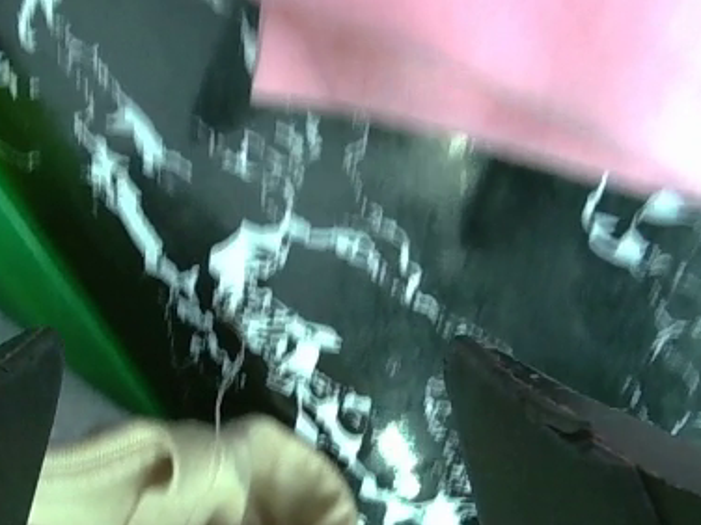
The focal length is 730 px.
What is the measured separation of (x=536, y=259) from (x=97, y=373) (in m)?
0.12

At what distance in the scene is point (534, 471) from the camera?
109 mm

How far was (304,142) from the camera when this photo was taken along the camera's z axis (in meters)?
0.16

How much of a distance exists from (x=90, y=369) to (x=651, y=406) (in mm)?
147

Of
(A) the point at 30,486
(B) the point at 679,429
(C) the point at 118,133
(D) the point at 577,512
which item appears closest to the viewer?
(D) the point at 577,512

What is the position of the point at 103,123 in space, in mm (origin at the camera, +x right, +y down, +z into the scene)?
(-58, -33, 165)

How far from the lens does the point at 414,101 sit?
146 mm

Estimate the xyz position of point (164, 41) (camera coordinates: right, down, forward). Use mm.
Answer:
(-39, -47, 149)

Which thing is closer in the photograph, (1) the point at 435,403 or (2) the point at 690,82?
(2) the point at 690,82

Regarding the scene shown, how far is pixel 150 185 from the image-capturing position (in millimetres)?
173

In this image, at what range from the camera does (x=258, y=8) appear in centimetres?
14.2

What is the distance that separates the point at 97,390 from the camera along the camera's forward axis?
0.20 meters

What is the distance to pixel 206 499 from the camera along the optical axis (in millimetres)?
198

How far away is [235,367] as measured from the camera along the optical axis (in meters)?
0.21

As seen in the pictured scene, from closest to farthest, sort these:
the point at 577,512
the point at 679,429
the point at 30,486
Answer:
the point at 577,512, the point at 30,486, the point at 679,429

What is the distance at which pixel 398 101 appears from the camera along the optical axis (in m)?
0.15

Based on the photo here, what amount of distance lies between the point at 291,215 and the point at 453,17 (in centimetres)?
5.9

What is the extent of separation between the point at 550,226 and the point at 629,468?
8.3 cm

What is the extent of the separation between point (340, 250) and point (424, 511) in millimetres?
105

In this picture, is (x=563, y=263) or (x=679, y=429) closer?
(x=563, y=263)

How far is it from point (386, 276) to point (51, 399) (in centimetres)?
8.2

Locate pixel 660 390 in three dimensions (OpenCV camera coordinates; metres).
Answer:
(0.074, 0.031, 0.186)

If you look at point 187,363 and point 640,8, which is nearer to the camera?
point 640,8
